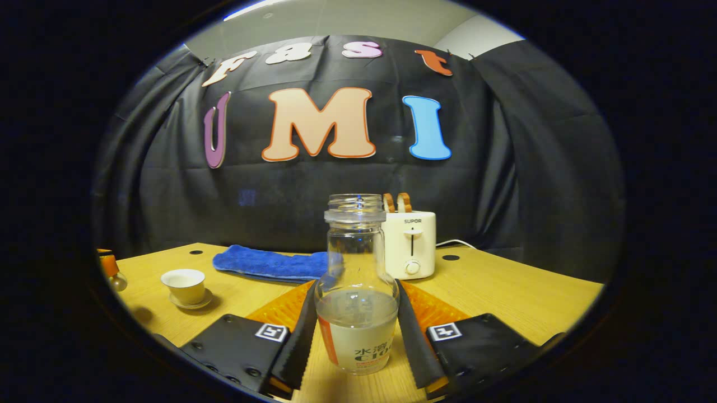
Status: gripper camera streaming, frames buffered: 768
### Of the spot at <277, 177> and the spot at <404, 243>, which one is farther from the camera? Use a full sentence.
Seen from the camera, of the spot at <404, 243> and the spot at <277, 177> the further one is the spot at <277, 177>.

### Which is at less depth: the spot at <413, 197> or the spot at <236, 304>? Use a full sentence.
Of the spot at <236, 304> and the spot at <413, 197>, the one nearer the lens is the spot at <236, 304>.

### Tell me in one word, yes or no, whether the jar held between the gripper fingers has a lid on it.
No

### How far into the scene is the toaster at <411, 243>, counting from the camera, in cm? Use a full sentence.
The camera is separated from the toaster at <411, 243> by 34.1 centimetres.

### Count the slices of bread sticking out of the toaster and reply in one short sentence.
There are two slices of bread sticking out of the toaster.

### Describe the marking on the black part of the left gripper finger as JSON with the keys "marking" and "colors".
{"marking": "square fiducial tag", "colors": ["black", "white"]}

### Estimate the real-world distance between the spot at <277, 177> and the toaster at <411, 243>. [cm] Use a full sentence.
A string stretched from the spot at <277, 177> to the toaster at <411, 243> would measure 44.9 centimetres.

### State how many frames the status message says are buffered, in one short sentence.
The status message says 768 frames are buffered.

